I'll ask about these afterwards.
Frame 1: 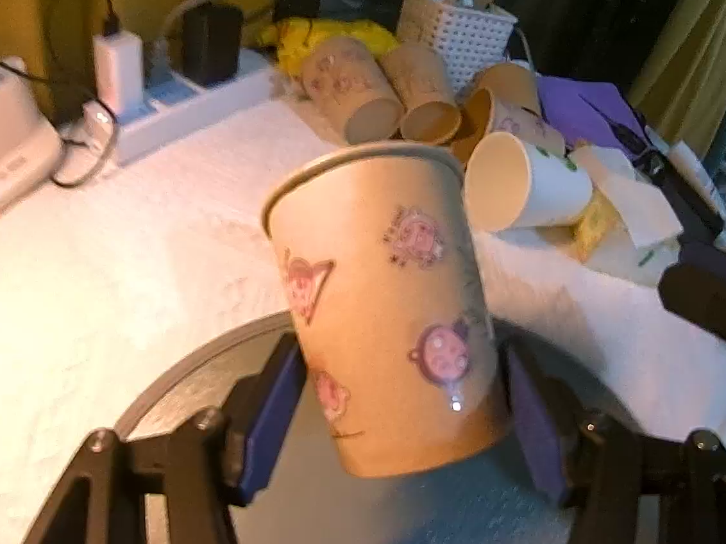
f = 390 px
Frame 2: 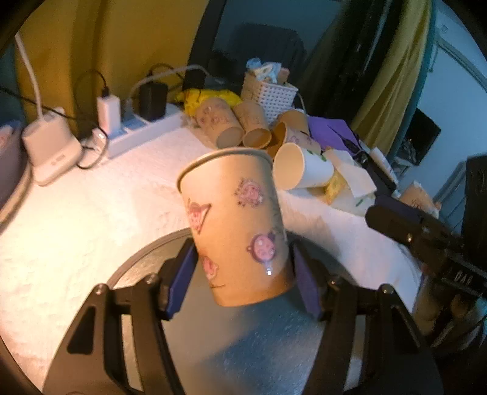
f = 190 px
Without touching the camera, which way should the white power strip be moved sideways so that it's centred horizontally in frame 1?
Right
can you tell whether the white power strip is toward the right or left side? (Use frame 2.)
Left
